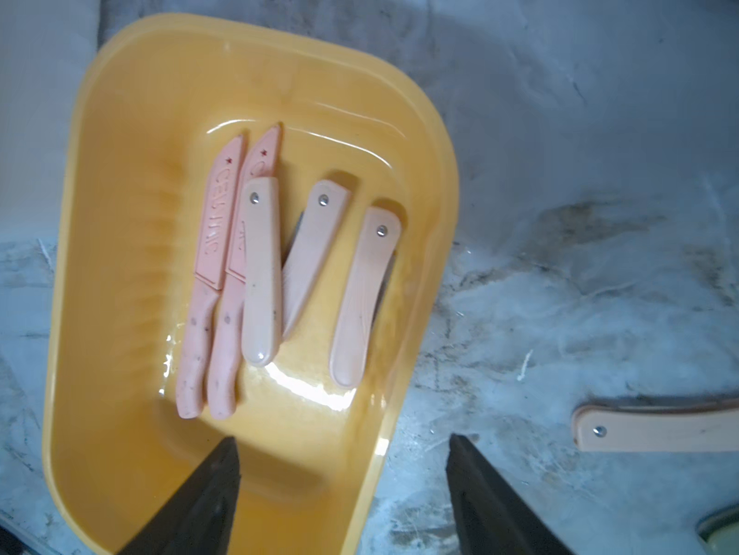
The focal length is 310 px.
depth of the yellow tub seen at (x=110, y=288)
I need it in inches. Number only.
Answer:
6.0
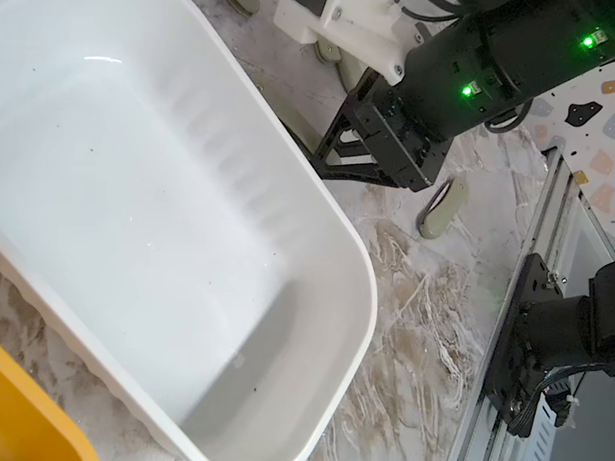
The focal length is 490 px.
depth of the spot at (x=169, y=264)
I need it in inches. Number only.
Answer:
11.4
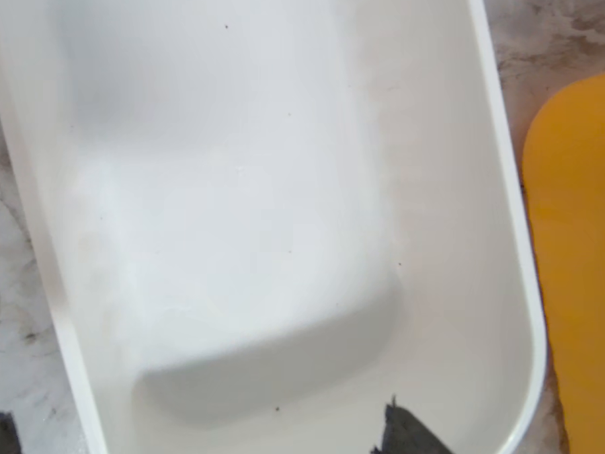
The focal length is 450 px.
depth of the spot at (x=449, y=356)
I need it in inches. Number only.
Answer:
8.8
